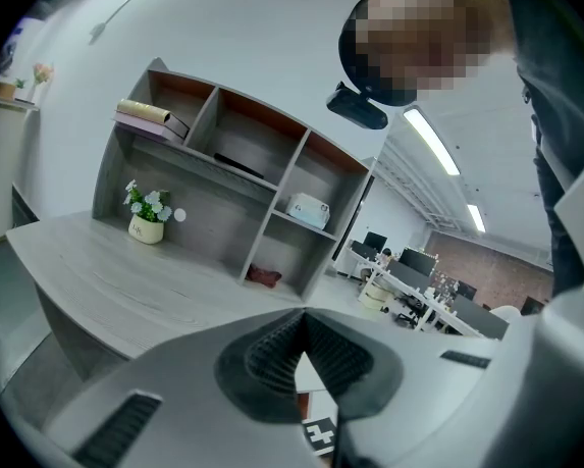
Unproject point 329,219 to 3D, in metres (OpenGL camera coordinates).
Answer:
(0.149, 0.057, -0.596)

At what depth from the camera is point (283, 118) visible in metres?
0.41

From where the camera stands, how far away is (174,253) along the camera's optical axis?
462mm

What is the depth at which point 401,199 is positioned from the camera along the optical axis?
385.1 cm

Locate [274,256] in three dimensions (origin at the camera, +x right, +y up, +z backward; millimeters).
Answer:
(-69, -90, -607)

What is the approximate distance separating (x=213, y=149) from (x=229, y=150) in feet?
0.19

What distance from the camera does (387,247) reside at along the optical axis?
162.83 inches

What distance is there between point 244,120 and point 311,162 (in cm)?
28.8

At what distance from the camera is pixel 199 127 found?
14.31 inches

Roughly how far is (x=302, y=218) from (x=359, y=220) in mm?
3704

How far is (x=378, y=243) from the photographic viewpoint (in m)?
3.01

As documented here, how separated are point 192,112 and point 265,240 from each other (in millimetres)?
542

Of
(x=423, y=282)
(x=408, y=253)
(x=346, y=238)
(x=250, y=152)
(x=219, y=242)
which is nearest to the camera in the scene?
(x=250, y=152)

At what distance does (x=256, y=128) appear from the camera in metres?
0.48

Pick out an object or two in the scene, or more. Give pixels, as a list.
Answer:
- small flower pot (145, 224)

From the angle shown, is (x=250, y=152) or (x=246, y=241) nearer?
(x=250, y=152)

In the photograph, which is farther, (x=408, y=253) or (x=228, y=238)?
(x=408, y=253)

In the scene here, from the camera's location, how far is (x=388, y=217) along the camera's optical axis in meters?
3.91
